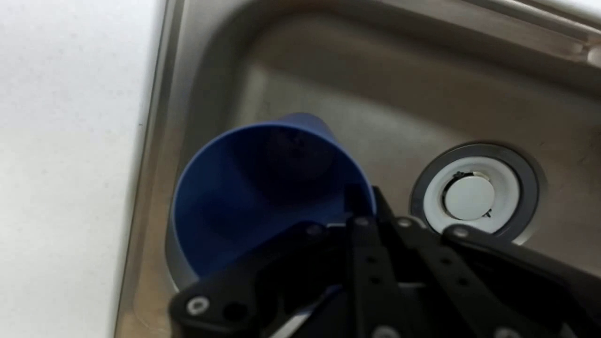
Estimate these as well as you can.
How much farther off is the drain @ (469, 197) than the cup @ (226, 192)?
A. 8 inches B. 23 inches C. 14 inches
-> C
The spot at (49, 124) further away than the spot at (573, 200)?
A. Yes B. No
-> B
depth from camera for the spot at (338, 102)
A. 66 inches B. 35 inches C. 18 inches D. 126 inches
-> C
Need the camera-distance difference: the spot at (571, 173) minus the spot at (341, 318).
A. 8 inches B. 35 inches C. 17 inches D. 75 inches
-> C
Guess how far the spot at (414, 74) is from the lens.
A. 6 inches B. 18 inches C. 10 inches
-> B
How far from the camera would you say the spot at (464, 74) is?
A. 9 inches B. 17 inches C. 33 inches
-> B
